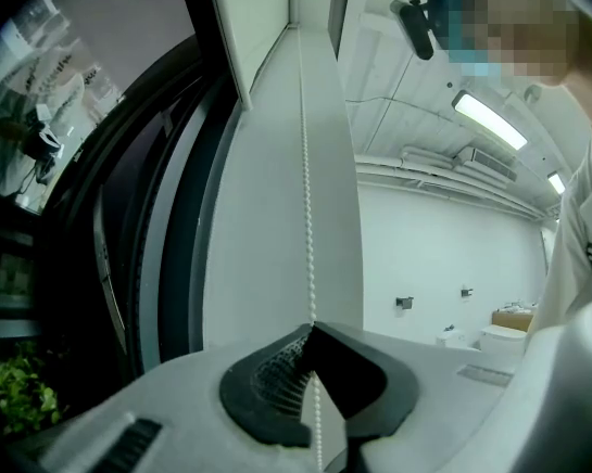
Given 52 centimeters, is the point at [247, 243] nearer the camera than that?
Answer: yes
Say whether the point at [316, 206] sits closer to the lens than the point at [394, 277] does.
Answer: yes
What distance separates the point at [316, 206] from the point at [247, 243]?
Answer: about 11.6 centimeters
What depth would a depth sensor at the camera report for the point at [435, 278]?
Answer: about 155.6 centimeters
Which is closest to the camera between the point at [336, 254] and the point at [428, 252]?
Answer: the point at [336, 254]
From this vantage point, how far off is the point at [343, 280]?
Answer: about 21.5 centimeters
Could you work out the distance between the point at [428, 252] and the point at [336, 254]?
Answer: about 212.5 centimeters
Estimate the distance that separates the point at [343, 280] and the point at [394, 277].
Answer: about 176.9 centimeters
